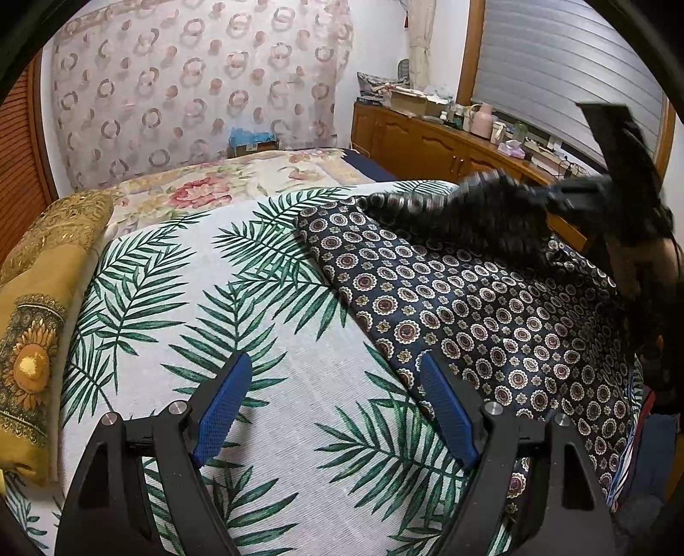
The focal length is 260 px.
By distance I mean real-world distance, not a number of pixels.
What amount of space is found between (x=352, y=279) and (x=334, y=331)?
0.037 meters

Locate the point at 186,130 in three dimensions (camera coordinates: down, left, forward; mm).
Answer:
(-1029, 970, 1289)

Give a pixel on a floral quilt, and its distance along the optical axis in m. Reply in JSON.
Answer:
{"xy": [222, 184], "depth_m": 0.828}

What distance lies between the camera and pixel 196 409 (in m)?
0.070

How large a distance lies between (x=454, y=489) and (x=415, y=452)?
32mm

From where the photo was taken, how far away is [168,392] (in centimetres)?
11.8

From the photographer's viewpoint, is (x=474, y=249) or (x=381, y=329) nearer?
(x=381, y=329)

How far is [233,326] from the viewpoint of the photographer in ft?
0.512

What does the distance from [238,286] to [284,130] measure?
6.188 feet

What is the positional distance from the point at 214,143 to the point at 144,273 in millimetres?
1735

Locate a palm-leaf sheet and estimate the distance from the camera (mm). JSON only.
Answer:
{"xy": [205, 308], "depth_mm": 163}

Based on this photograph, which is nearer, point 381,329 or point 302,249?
point 381,329

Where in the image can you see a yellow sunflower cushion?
[39,308]

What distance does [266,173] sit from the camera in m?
0.935

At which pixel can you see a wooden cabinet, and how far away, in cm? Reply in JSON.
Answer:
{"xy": [428, 141], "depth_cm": 137.0}

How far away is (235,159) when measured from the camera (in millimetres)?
1054

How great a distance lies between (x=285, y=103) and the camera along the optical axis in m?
1.508

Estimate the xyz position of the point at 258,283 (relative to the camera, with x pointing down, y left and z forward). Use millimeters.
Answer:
(-3, 55, 185)

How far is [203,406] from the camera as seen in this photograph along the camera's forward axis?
7.2cm

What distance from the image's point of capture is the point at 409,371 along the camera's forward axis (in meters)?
0.138

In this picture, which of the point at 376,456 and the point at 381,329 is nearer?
the point at 376,456
